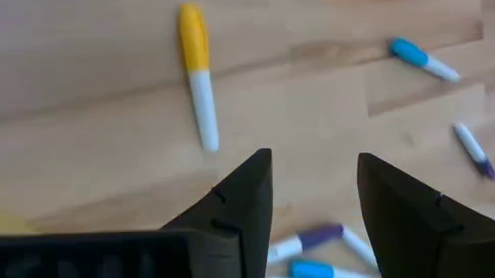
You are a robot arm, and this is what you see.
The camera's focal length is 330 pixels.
Input: How big is the gap between the gripper tips and the blue-capped marker at pixel [405, 49]?
Output: 19.1 centimeters
Input: What's the distance from the claw tips to the yellow-capped marker at pixel [191, 19]?
Output: 12.2 centimeters
Input: Distance of the purple-capped marker at pixel [312, 237] from the gripper fingertips?
Output: 15.6 centimeters
